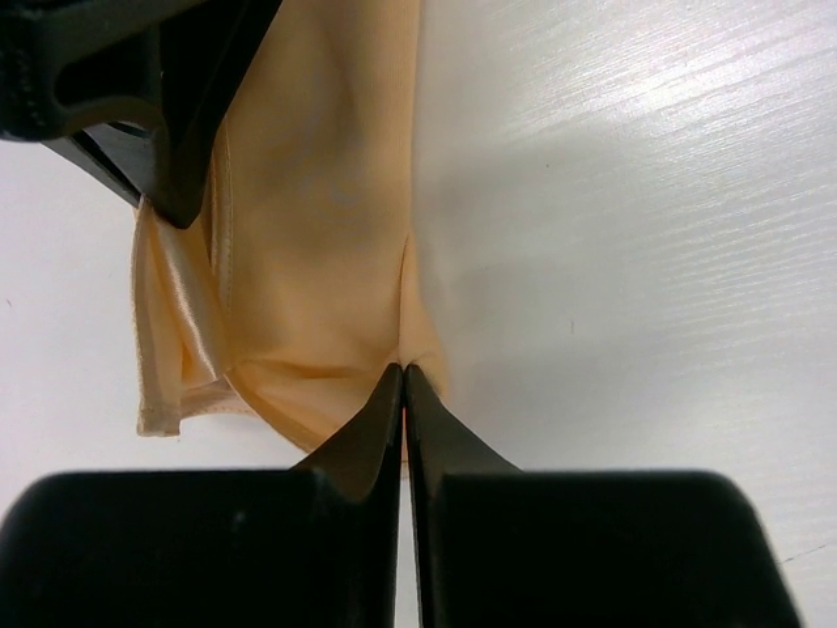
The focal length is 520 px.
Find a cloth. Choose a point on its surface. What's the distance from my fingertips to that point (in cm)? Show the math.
Where the fingertips would meet: pixel (408, 379), depth ~ 14.9 cm
Cloth: pixel (275, 308), depth ~ 17.3 cm
Forward = object depth - fingertip depth = 17.3 - 14.9 = 2.4 cm
Right of the fingertips ~ -4.5 cm
Down from the fingertips ~ -2.1 cm
Total distance = sqrt(forward**2 + right**2 + down**2) = sqrt(2.4**2 + (-4.5)**2 + (-2.1)**2) = 5.5 cm
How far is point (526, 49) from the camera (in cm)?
13.8
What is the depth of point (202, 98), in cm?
12.9
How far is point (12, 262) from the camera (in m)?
0.223
